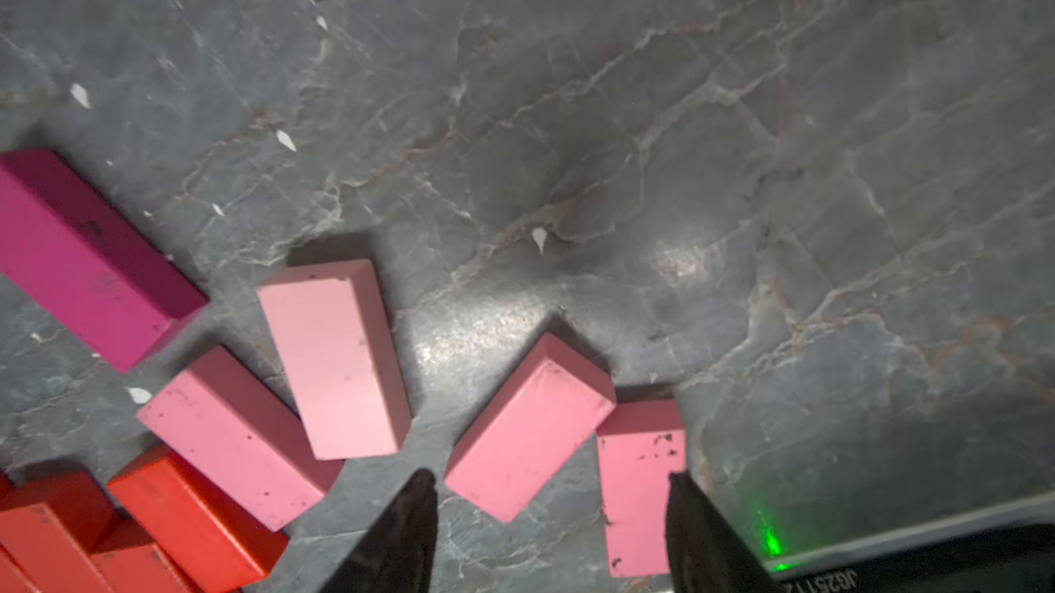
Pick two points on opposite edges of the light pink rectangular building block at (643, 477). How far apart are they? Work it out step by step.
True size ≈ 6.0 cm
Edges: (638, 402), (650, 574)
Size in the image = √((650 − 638)² + (574 − 402)²) = 172 px
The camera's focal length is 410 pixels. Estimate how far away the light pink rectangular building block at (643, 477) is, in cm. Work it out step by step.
Depth = focal length × true size ÷ size in the image = 410 × 6.0 ÷ 172 = 14.3 cm
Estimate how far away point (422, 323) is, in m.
0.139
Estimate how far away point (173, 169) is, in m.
0.125
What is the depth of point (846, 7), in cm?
10.7
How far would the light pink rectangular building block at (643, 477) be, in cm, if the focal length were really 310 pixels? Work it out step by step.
Depth = focal length × true size ÷ size in the image = 310 × 6.0 ÷ 172 = 10.8 cm
